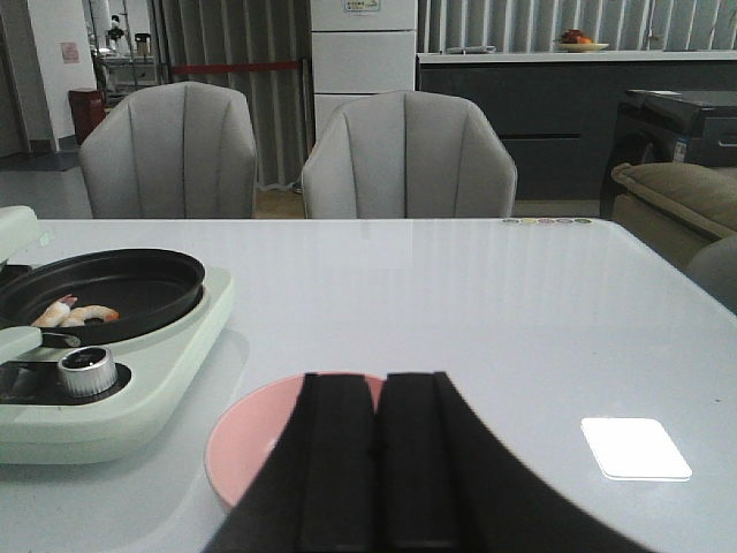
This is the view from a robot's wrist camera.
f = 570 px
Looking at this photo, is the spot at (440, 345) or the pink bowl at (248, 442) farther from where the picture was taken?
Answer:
It would be the spot at (440, 345).
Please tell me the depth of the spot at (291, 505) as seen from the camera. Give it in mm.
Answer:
75 mm, roughly.
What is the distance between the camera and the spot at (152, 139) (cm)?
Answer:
Somewhere near 159.7 cm.
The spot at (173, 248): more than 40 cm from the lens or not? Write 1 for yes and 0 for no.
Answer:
1
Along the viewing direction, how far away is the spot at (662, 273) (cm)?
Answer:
Maybe 70.6 cm.
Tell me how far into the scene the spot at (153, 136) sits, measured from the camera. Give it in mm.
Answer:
About 1597 mm from the camera.
